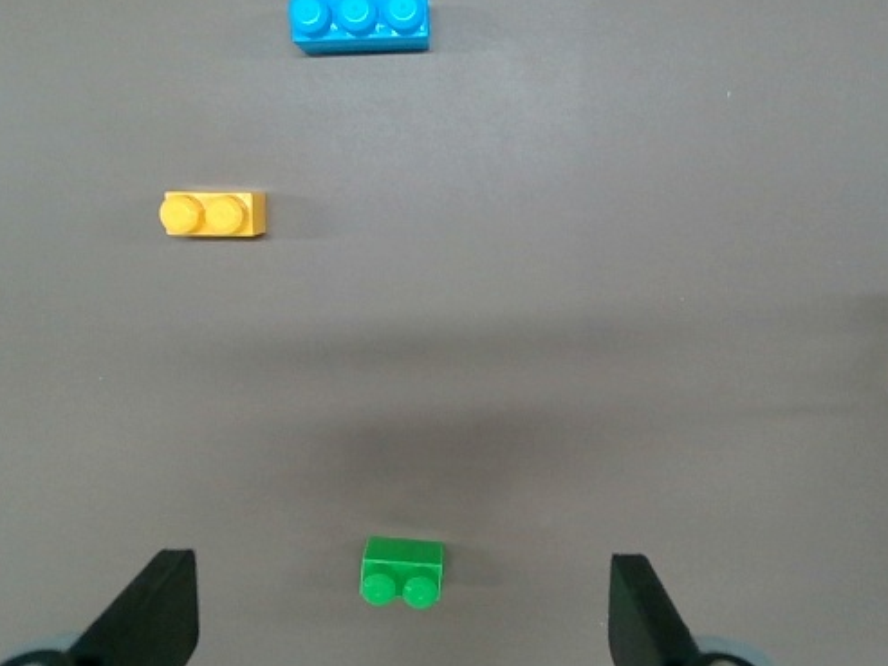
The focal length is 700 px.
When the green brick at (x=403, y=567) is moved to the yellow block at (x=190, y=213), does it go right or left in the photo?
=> Left.
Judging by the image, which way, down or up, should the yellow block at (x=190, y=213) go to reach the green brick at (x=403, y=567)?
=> Down.
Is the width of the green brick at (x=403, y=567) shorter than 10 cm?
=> Yes.
